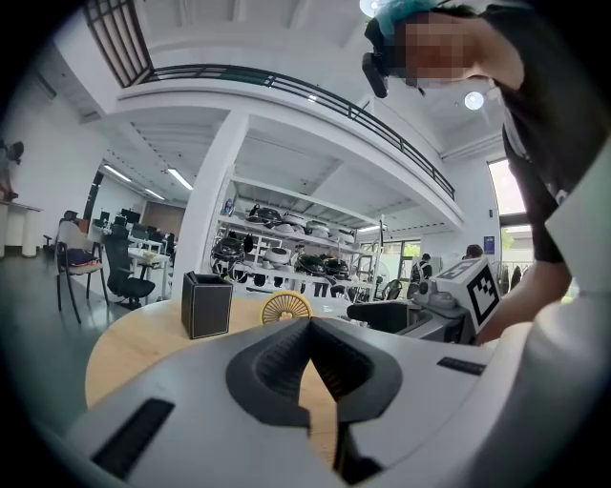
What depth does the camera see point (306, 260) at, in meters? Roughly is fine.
Estimated at 1.75 m.
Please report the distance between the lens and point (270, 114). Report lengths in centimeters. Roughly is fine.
Looks like 130 cm.
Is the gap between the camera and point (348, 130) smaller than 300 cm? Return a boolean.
True
